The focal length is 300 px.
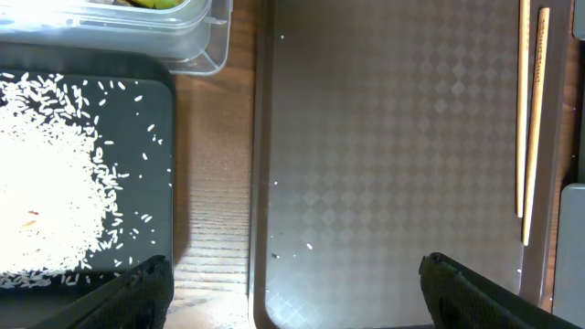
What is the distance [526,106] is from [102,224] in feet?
1.352

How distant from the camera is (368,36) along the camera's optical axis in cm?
26.8

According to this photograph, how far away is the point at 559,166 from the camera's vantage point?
1.023ft

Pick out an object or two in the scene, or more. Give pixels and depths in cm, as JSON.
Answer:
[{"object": "flat black tray", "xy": [155, 184], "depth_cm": 24.2}]

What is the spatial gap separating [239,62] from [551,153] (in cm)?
33.0

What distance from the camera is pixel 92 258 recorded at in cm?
23.3

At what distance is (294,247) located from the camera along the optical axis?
0.265 m

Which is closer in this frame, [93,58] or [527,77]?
[93,58]

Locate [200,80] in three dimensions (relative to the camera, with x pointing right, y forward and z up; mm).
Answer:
(-78, 246, 70)

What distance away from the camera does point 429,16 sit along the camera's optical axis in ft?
0.912

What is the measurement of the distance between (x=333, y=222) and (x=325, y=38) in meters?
0.164

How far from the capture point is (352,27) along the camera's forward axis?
26.5 centimetres

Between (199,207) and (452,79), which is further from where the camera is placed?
(452,79)

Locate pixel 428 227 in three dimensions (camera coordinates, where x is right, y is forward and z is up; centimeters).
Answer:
(13.1, 29.0, -6.1)

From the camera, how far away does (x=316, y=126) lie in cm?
26.3

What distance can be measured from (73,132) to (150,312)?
0.202m

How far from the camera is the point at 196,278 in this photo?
0.828 ft
